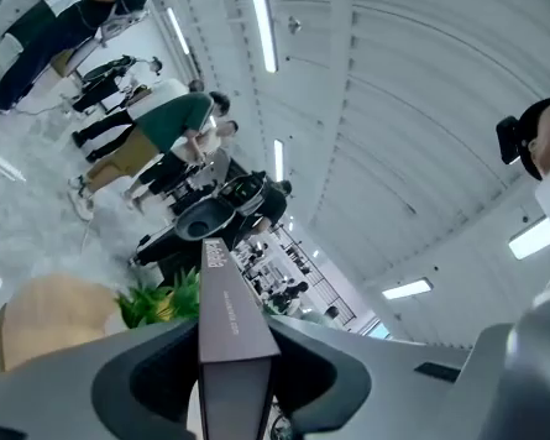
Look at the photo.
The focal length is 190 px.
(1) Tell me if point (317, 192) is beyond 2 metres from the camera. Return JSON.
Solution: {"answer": true}
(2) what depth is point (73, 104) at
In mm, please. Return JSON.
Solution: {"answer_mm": 1493}
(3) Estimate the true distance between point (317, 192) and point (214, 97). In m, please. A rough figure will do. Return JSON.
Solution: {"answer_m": 2.59}
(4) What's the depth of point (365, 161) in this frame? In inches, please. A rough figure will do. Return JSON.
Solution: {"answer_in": 95}
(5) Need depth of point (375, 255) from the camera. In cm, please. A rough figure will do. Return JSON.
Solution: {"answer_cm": 338}
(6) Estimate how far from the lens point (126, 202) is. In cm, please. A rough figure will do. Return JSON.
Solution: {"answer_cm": 198}
